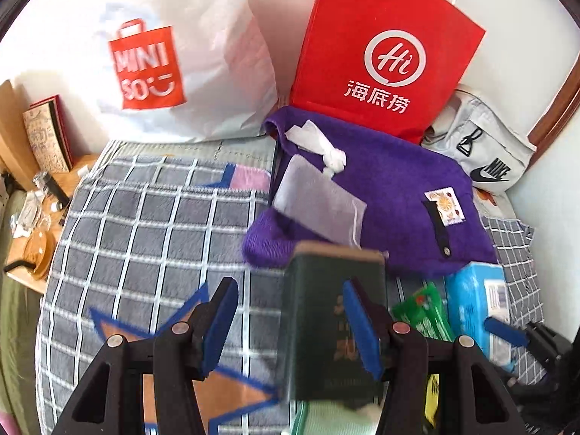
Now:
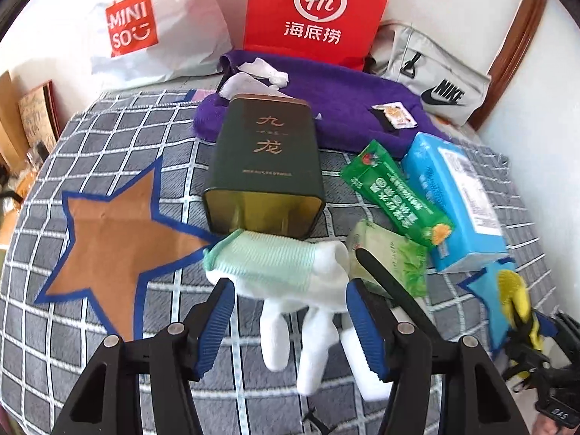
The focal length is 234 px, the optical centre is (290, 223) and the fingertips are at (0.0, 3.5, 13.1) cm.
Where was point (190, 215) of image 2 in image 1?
[252, 369]
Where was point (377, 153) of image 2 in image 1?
[431, 296]
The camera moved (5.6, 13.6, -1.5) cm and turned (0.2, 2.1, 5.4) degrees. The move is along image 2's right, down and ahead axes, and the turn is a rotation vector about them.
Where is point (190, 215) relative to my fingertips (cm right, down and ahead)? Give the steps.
In image 1: (252, 369)
Lens distortion: too large to triangulate
Depth by eye ≈ 18.5 cm
Right of the camera ≈ -8.4 cm
Down from the camera ≈ -0.7 cm
Offset = (right, down, depth) − fingertips = (-8.4, -0.7, 18.5) − (0.0, 3.5, 13.1) = (-8.4, -4.2, 5.4) cm
Between the fingers? no
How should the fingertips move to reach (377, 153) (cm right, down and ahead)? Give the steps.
In image 1: (431, 296)
Lens distortion: too large to triangulate
Depth by eye ≈ 22.2 cm
Right of the camera ≈ 9.0 cm
Down from the camera ≈ -7.3 cm
Offset = (right, down, depth) − fingertips = (9.0, -7.3, 22.2) − (0.0, 3.5, 13.1) = (9.0, -10.8, 9.1) cm
Between the fingers? no
